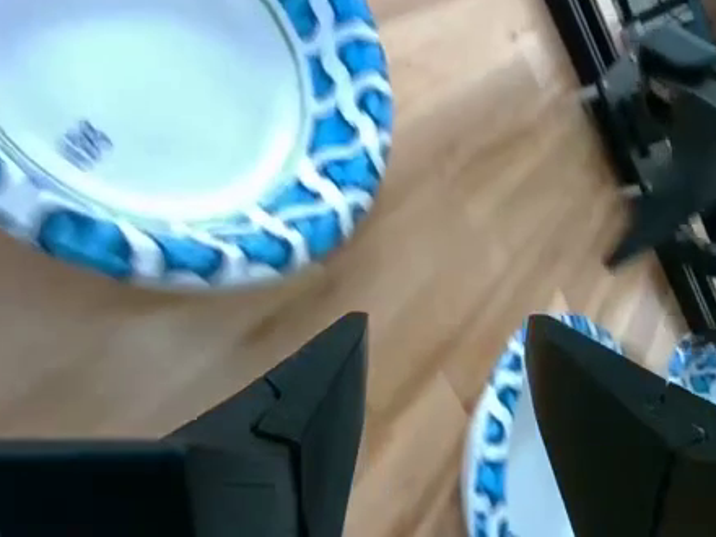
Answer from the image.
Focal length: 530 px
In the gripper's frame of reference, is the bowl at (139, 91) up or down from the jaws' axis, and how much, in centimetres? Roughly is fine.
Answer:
Up 4 centimetres
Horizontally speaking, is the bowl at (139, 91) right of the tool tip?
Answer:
Nope
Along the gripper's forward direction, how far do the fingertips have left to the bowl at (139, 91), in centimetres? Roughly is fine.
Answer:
About 11 centimetres
